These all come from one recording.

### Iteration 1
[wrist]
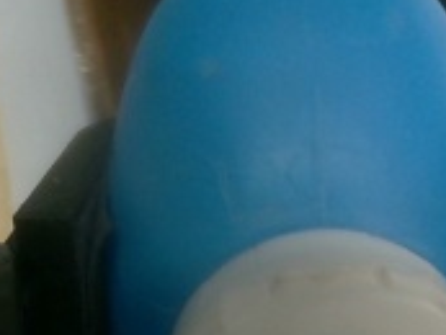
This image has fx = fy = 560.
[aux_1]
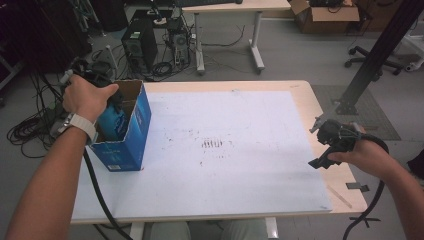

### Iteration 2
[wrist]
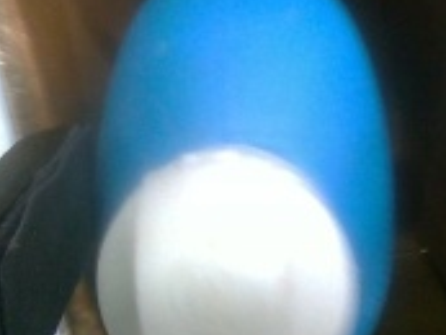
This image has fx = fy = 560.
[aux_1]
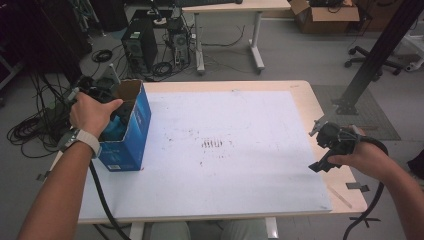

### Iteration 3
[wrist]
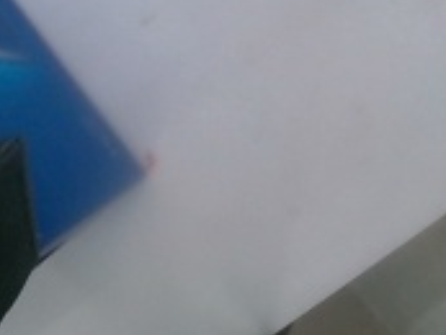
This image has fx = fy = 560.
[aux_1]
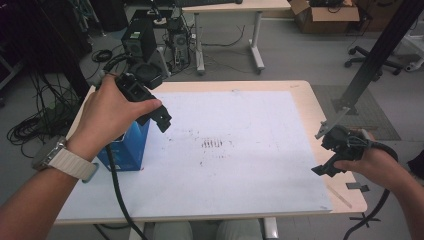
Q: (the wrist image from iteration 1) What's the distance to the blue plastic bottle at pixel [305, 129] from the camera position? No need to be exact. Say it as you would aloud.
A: seventy-three millimetres
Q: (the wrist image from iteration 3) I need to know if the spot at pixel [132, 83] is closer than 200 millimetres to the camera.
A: no
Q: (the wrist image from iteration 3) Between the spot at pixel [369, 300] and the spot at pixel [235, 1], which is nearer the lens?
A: the spot at pixel [235, 1]
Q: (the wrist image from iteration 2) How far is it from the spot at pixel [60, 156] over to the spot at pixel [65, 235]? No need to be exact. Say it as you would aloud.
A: twelve millimetres
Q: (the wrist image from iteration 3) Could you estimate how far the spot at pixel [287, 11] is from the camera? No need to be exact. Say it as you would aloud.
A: three hundred fifty-six millimetres
